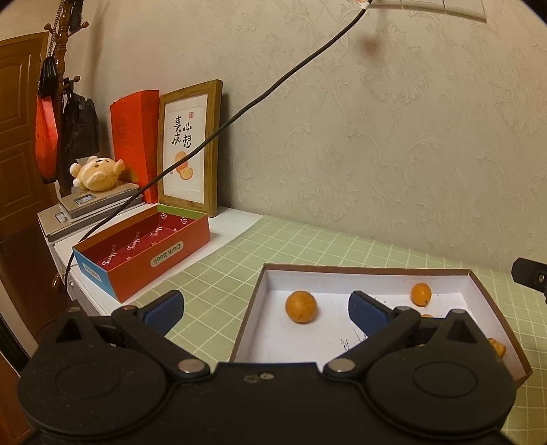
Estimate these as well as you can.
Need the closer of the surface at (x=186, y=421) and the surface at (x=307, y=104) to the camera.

the surface at (x=186, y=421)

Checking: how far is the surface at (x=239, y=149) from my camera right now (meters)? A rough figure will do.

0.62 m

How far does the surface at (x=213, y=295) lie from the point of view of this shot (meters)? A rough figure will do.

0.36 m

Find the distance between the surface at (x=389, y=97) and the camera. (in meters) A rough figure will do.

0.39 m

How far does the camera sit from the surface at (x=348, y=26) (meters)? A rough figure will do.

0.30 m

